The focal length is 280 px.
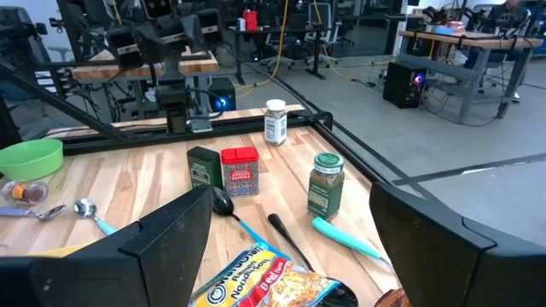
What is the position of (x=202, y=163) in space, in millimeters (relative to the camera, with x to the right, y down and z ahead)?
(-122, 20, 490)

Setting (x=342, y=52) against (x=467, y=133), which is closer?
(x=467, y=133)

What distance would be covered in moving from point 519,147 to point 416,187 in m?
1.40

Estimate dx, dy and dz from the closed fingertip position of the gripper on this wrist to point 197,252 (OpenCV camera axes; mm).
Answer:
(-27, 4, -48)

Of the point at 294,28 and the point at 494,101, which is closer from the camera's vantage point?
the point at 494,101

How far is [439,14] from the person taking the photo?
3303 mm

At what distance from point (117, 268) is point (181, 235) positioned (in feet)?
0.10

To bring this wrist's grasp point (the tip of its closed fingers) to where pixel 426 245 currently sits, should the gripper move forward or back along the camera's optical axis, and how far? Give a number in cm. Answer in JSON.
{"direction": "back", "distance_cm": 4.5}

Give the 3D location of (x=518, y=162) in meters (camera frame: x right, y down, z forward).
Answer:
(2.076, 0.087, 2.315)

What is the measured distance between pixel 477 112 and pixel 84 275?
13.627 ft

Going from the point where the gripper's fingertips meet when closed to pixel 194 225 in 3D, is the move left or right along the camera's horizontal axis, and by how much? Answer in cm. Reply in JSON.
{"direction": "left", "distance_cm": 3.1}

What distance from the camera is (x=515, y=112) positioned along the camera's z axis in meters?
3.33

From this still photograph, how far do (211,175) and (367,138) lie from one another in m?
2.45

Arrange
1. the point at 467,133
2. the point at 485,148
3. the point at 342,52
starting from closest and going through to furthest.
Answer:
the point at 485,148
the point at 467,133
the point at 342,52

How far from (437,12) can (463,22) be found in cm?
32.1

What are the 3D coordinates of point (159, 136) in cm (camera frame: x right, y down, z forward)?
(-28.8, -4.1, 70.9)

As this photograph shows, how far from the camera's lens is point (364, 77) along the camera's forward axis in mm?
4671

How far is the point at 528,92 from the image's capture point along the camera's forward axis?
3.98 metres

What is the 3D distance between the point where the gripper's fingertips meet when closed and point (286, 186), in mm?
441

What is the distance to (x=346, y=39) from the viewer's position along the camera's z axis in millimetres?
5428

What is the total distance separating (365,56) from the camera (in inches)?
220.92

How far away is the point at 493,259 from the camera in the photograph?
0.06 m

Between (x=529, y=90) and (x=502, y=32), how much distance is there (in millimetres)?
1928

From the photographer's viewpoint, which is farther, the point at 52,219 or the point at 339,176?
the point at 52,219

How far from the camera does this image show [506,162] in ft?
7.60

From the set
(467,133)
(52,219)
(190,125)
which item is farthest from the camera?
(467,133)

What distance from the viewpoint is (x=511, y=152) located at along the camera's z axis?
2461 millimetres
